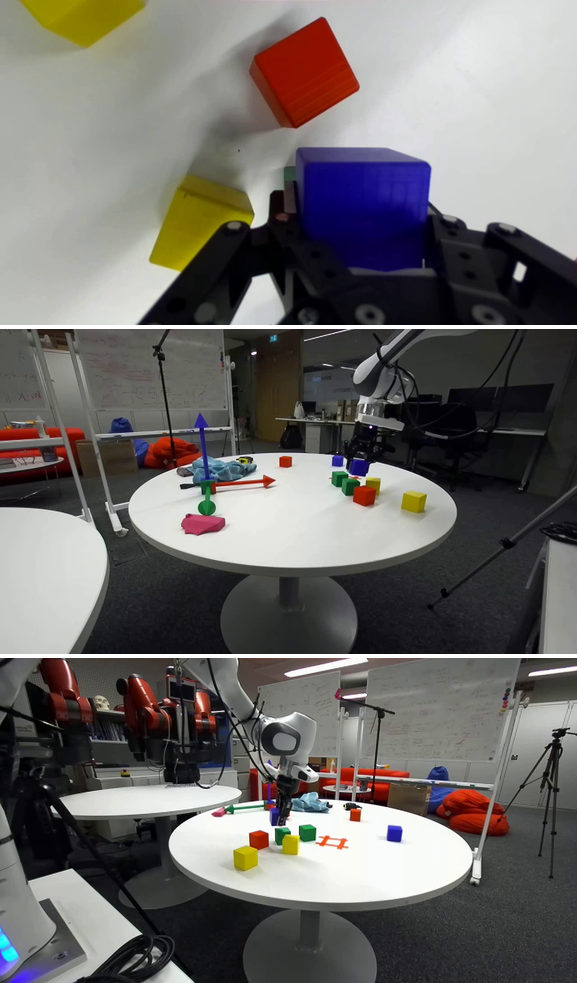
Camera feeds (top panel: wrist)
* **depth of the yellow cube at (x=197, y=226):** 18.4 cm.
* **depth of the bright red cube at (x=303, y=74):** 18.4 cm.
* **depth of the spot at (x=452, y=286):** 7.9 cm.
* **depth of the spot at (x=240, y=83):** 22.6 cm.
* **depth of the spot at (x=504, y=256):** 11.2 cm.
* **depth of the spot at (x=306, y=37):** 18.2 cm.
